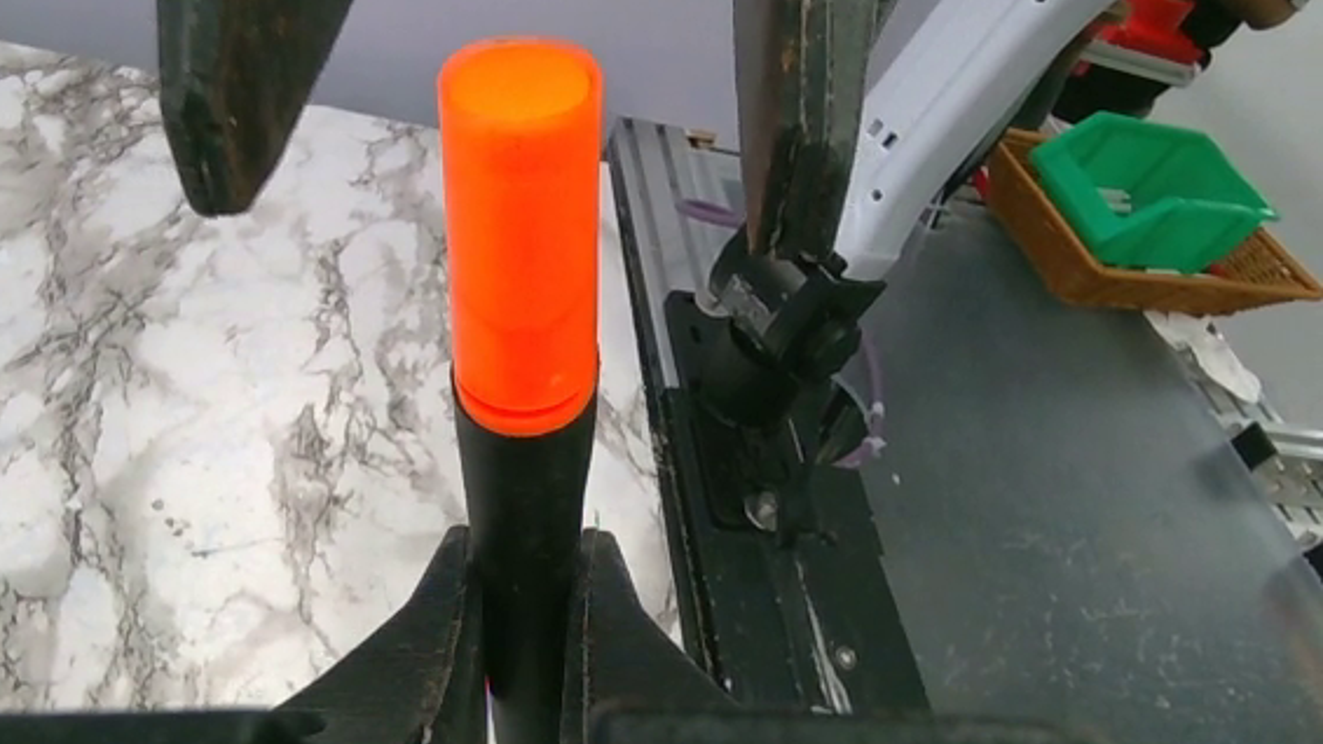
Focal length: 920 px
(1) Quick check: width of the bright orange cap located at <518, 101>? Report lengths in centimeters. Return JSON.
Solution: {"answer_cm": 1.4}
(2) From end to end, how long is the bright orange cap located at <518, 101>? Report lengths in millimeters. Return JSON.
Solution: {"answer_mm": 39}
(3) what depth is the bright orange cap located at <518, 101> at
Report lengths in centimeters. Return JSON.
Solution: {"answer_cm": 8.0}
